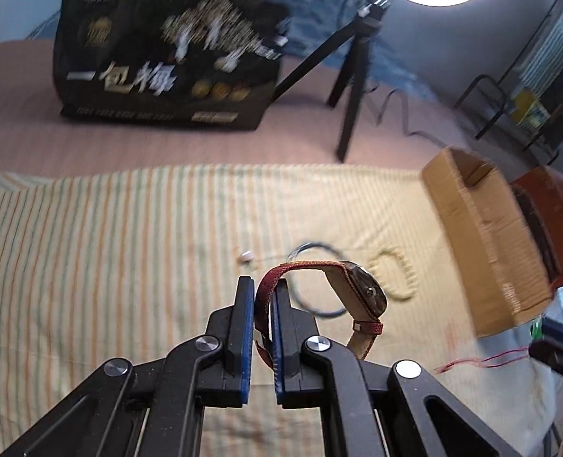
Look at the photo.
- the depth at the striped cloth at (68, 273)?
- ~176 millimeters.
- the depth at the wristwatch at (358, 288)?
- ~122 millimeters.
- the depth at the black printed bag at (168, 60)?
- ~230 millimeters.
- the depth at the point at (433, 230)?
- ~346 millimeters.
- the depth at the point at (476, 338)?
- ~287 millimeters.
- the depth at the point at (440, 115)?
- ~588 millimeters.
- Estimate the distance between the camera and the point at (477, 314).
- ~287 millimeters.
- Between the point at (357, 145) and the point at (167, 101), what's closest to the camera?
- The point at (167, 101).
